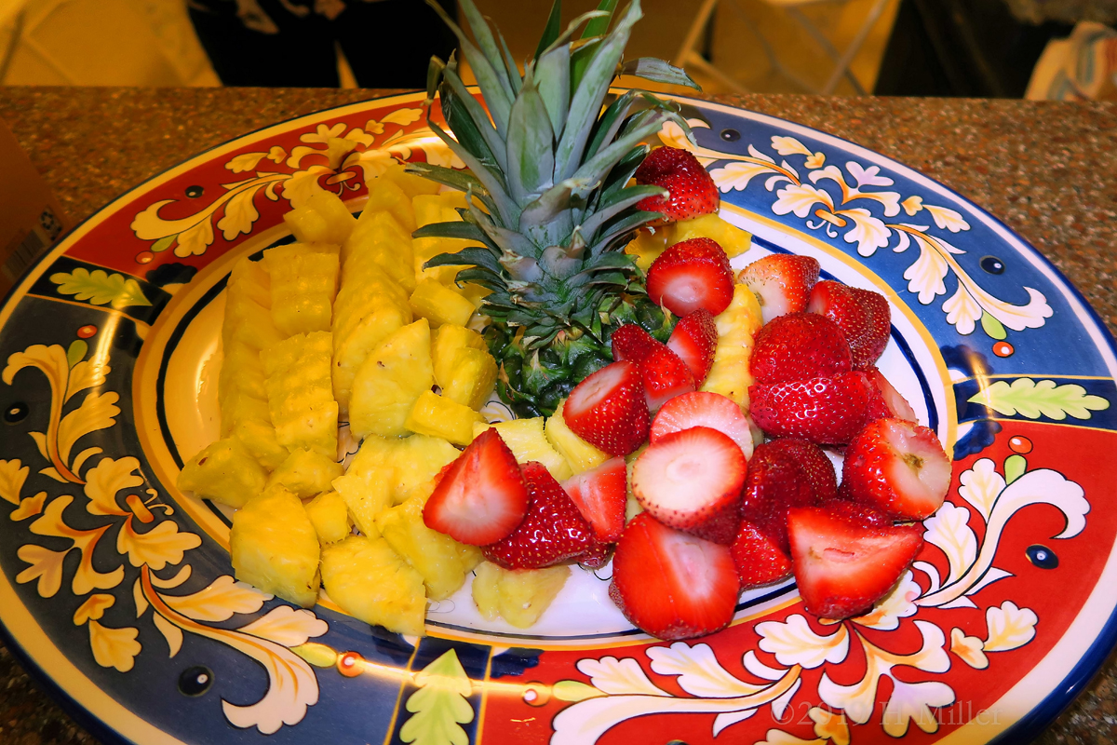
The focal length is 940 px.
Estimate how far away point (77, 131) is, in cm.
54.6
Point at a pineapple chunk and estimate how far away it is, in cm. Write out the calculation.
Location: (302, 392)
Opposite edges: (294, 336), (311, 449)
Size in the image = √((311 − 294)² + (449 − 336)²) = 114 px
Physical size ≈ 4.5 cm
Distance from the camera = focal length × physical size / size in the image = 940 × 4.5 / 114 = 37.1 cm
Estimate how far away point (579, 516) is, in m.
0.34
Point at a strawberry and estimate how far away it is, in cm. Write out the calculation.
Location: (847, 559)
Opposite edges: (792, 560), (915, 556)
Size in the image = √((915 − 792)² + (560 − 556)²) = 123 px
Physical size ≈ 4.3 cm
Distance from the camera = focal length × physical size / size in the image = 940 × 4.3 / 123 = 32.9 cm
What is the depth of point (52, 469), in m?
0.36
